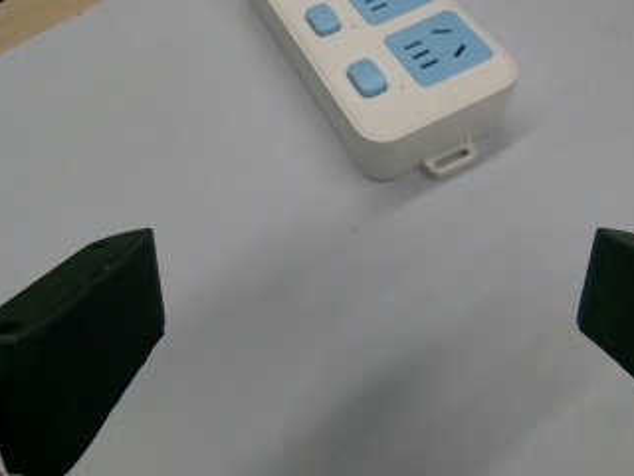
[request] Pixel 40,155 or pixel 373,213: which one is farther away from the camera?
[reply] pixel 40,155
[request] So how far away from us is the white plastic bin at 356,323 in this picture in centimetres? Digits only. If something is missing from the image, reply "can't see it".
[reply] can't see it
